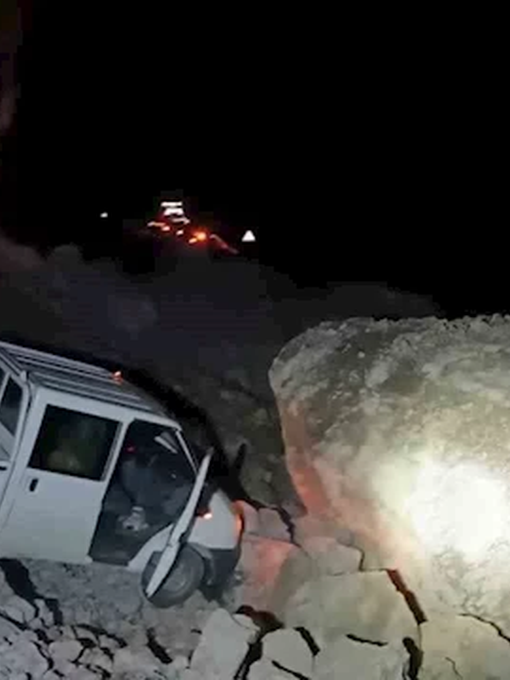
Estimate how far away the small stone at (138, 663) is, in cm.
841.4
